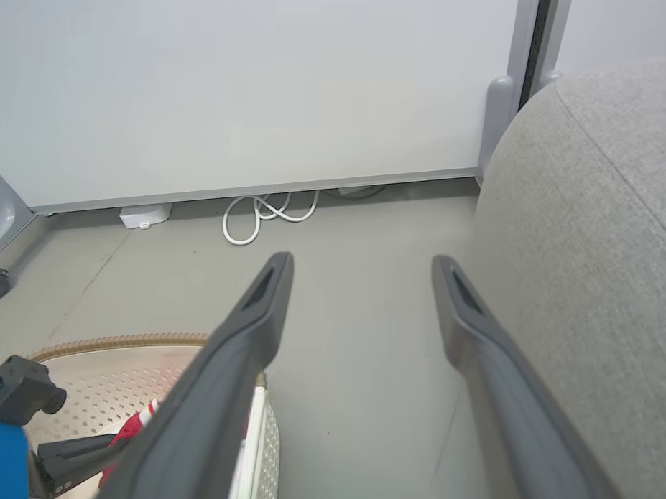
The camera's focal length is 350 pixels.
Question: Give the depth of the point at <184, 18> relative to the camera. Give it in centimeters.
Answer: 49.1

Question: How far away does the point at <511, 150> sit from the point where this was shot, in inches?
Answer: 11.3

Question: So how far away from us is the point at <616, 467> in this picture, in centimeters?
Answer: 12.9

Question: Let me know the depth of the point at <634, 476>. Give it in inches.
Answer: 4.7

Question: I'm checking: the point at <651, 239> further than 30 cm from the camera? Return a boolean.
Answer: false

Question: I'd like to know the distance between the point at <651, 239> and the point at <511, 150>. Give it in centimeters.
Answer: 16.6

